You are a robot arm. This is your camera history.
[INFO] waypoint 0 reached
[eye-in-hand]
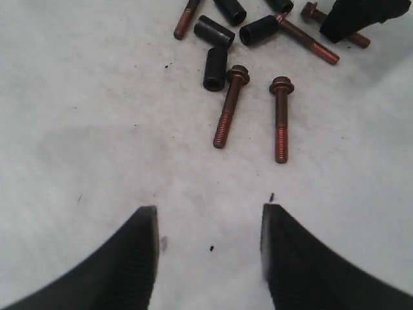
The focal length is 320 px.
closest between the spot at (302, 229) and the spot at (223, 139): The spot at (302, 229)
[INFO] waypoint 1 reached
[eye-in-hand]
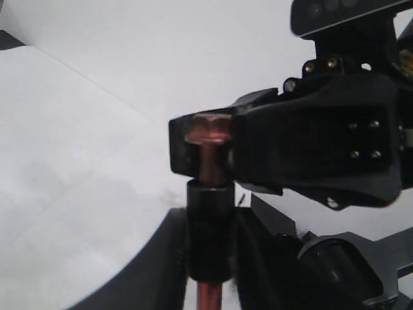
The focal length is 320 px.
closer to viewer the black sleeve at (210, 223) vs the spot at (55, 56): The black sleeve at (210, 223)
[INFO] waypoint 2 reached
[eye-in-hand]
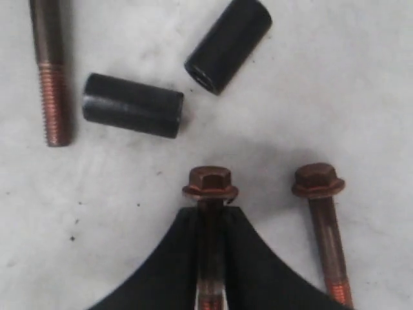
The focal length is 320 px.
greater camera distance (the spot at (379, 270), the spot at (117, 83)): The spot at (379, 270)
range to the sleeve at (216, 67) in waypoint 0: 25.5cm
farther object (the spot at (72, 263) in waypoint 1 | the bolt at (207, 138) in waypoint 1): The spot at (72, 263) in waypoint 1
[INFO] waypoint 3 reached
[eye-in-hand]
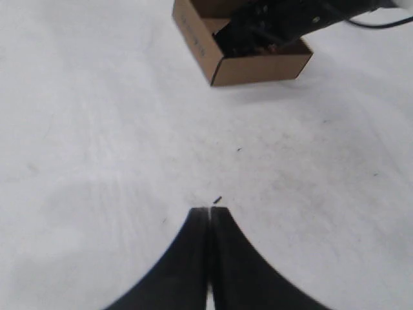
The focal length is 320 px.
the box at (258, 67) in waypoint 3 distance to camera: 39.4cm
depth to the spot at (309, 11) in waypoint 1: 19.2cm
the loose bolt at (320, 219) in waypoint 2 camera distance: 13.1cm
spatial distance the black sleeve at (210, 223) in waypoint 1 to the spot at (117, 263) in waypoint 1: 33.1cm
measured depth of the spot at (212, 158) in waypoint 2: 14.0cm
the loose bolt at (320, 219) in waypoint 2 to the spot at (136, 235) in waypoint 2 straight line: 7.7cm
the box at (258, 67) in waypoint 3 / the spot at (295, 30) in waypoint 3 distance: 6.2cm
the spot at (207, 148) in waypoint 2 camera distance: 14.0cm
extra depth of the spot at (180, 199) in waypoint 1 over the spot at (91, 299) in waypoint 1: 49.2cm
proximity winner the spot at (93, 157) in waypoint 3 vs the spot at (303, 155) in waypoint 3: The spot at (93, 157) in waypoint 3
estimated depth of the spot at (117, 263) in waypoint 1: 39.1cm
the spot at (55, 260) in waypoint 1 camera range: 35.5cm
